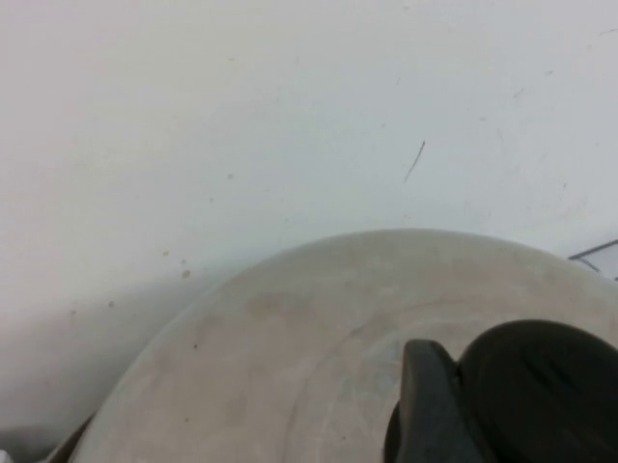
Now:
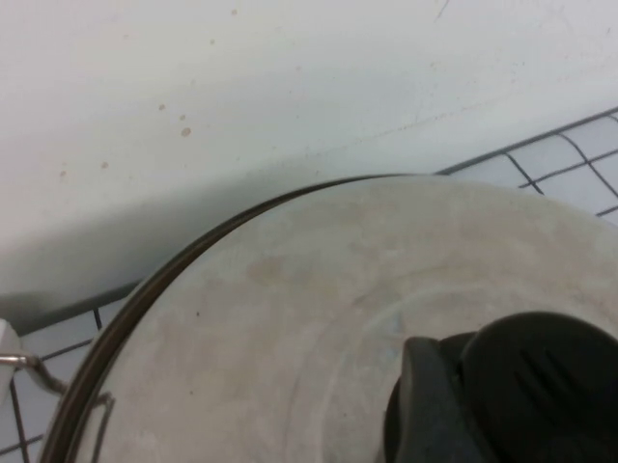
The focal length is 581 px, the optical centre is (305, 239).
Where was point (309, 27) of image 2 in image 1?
[308, 208]
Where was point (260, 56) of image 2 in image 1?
[266, 231]
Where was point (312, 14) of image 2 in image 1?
[310, 198]
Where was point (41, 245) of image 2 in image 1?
[60, 400]
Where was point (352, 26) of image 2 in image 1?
[345, 206]
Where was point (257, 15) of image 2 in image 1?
[264, 200]
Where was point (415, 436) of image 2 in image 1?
on the gripper
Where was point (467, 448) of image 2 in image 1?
on the gripper
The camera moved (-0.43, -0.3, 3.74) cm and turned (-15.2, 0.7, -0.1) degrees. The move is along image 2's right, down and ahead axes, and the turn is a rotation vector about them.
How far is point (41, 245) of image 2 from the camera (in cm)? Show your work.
In image 1: (60, 400)
Lens distortion: small
Without the rotation = (60, 400) rotated by (15.2, -0.7, 0.1) degrees = (61, 242)
Parallax in x = 61 - 41 = 20 px
Pixels from centre = 61 - 305 = -244 px
Depth = (focal length * move right - pixels from centre * move ahead) / parallax = (581 * (-0.43) - (-244) * 3.74) / 20 = (-249.83 - (-912.56)) / 20 = 662.73 / 20 = 33.1 cm
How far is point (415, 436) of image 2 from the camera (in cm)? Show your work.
In image 1: it moves with the camera, so can't triangulate
Depth by eye: about 7.8 cm
